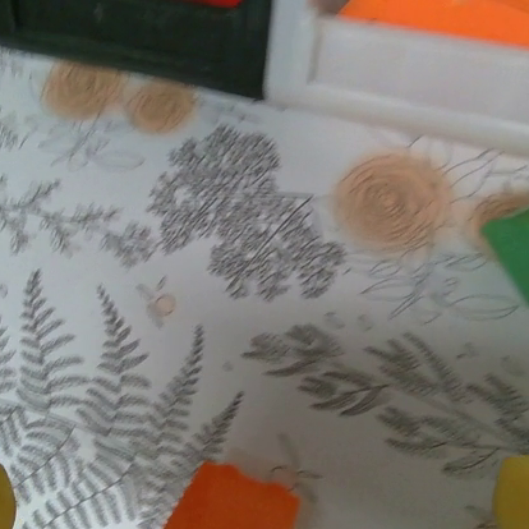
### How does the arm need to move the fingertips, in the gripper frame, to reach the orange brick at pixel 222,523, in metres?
left by 0.008, down by 0.045, forward by 0.029

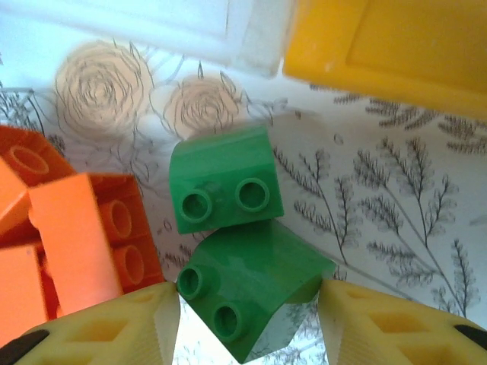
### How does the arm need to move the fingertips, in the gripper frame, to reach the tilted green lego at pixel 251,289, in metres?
right by 0.000, up by 0.012, back by 0.009

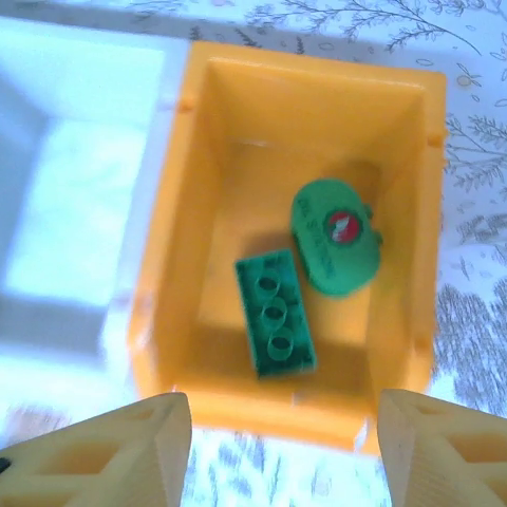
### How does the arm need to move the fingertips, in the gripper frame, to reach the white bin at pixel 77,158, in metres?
left by 0.129, up by 0.016, forward by 0.194

